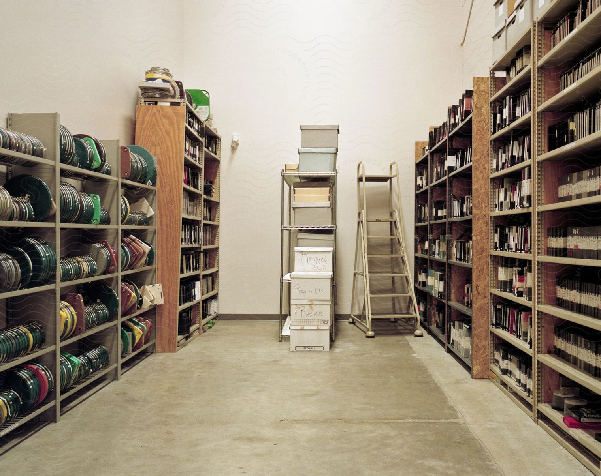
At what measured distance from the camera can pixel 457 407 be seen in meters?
3.02

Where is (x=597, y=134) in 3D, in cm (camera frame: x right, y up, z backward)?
(129, 45, -207)

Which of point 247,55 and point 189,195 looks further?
point 247,55

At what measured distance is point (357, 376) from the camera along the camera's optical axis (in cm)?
372

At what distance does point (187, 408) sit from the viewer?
3027mm

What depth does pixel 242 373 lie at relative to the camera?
3802 mm

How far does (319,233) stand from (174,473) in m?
3.38

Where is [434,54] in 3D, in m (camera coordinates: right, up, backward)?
(1.74, 2.39, -6.27)

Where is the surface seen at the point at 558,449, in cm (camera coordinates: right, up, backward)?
(128, -105, -237)

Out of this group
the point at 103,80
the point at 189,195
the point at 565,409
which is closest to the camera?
the point at 565,409

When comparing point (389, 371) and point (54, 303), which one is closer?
point (54, 303)

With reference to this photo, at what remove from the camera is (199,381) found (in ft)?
11.8

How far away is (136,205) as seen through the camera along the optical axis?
430 cm

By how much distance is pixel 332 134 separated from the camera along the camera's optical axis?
17.4ft

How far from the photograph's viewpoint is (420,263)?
6048 millimetres

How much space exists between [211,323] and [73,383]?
2863 mm

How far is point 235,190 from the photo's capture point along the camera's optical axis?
637cm

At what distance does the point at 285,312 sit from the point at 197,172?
2.18 m

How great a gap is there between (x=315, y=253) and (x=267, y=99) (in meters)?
2.57

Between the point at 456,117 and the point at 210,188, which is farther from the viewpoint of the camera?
the point at 210,188

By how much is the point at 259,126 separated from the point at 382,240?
2.18m

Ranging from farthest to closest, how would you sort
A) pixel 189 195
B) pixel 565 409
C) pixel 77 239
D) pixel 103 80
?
1. pixel 189 195
2. pixel 103 80
3. pixel 77 239
4. pixel 565 409

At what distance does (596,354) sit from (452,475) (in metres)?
0.87
